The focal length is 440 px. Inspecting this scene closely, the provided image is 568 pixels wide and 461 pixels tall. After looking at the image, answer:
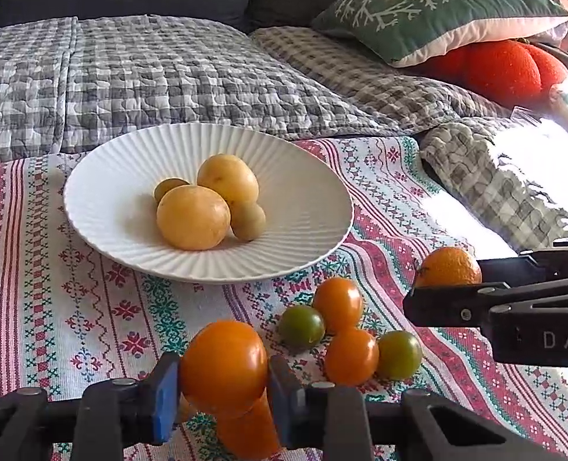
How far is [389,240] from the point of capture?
0.345 m

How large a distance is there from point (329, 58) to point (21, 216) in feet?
1.847

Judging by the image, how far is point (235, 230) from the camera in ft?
1.014

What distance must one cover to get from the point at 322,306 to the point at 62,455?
171 millimetres

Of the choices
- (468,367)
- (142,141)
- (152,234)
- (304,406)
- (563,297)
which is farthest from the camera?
(142,141)

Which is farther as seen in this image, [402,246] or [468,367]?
[402,246]

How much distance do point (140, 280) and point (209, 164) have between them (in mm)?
103

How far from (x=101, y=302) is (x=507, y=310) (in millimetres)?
228

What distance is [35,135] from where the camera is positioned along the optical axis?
36.2 cm

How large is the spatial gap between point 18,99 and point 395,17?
52.8 cm

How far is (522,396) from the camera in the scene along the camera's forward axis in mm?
249

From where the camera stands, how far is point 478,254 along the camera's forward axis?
1.198 feet

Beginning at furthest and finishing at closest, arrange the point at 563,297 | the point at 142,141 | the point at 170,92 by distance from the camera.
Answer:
the point at 170,92, the point at 142,141, the point at 563,297

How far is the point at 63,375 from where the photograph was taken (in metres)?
0.196

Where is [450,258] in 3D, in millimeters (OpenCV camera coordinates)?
(79, 12, 193)

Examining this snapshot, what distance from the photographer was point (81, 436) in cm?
6.9

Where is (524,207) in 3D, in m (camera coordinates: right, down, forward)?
(0.252, -0.028, 0.402)

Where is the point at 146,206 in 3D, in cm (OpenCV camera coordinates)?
(-10.5, -1.9, 31.9)

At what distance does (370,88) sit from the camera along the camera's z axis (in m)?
0.574

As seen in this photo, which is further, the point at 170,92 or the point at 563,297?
the point at 170,92

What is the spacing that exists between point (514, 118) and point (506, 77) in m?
0.119

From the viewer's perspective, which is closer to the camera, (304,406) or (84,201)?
(304,406)

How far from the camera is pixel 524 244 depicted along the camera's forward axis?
0.396m
